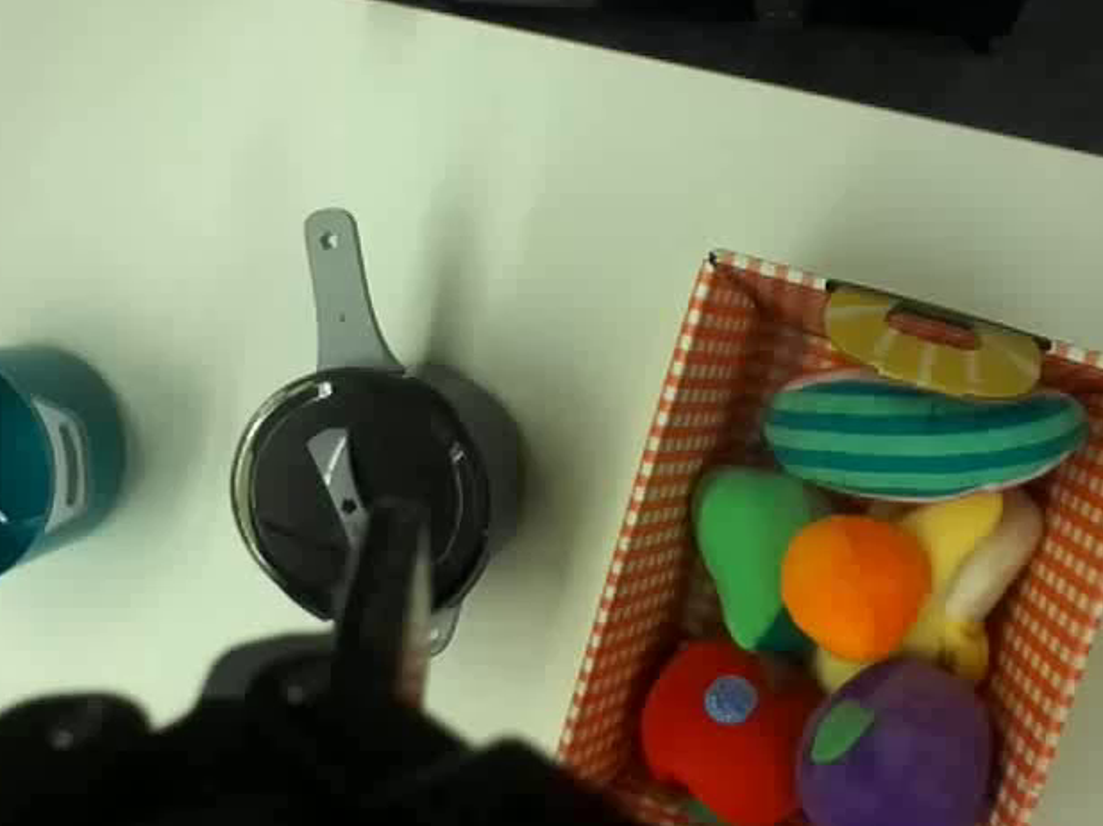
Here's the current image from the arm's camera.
Operator: Longest side of the green striped plush @ (925, 435) — how long?
Robot: 122 millimetres
Operator: I need to know which of the red plush @ (726, 737) and the green striped plush @ (925, 435) is farther from the camera.
Robot: the red plush
Operator: Give your best guess for how wide the green striped plush @ (925, 435) is.
Robot: 41 millimetres
Operator: Compute the depth of the green pear-like plush @ (751, 549) in camera coordinates.
Robot: 548 millimetres
Operator: Give me the depth of the purple plush @ (905, 767).
Robot: 491 millimetres
